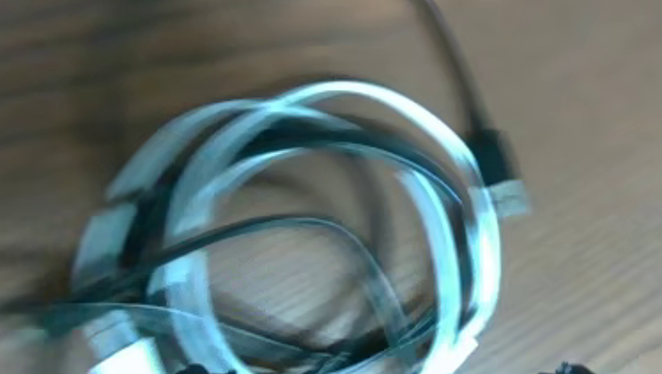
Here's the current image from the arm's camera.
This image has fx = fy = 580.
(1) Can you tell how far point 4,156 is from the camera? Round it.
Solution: About 19 centimetres.
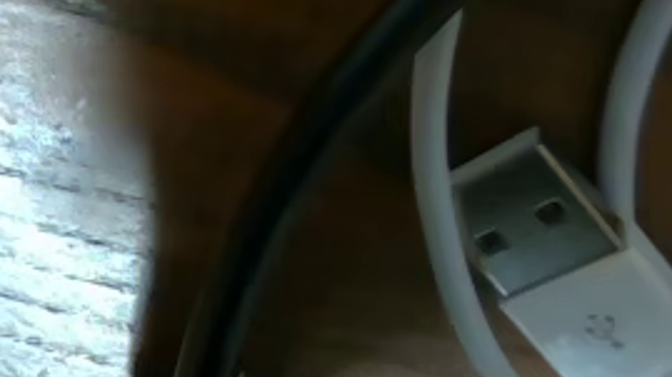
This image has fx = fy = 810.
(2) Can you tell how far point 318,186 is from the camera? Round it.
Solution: About 8 centimetres.
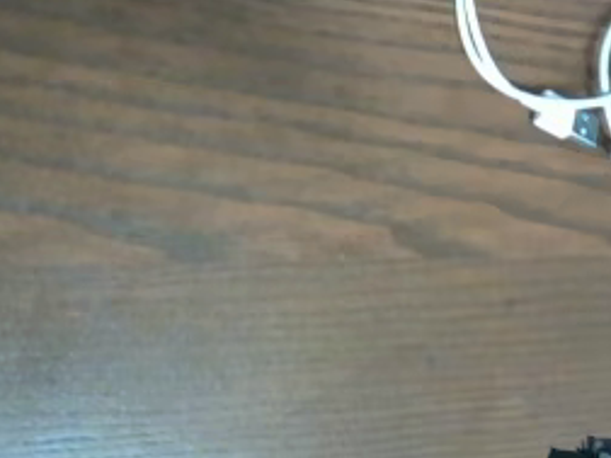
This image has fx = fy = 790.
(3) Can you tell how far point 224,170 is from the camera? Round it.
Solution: About 26 centimetres.
